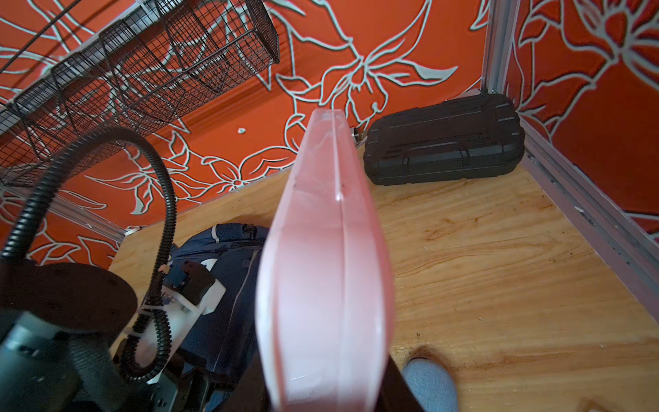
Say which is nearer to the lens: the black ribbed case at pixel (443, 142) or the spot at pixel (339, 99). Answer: It's the black ribbed case at pixel (443, 142).
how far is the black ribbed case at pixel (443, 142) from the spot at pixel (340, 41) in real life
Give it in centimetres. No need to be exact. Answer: Estimated: 27 cm.
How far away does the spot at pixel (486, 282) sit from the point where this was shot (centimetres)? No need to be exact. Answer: Close to 32 cm.
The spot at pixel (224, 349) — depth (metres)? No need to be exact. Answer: The depth is 0.30 m.
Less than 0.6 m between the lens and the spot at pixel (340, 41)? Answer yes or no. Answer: Yes
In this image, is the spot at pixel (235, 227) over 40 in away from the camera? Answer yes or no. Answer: No
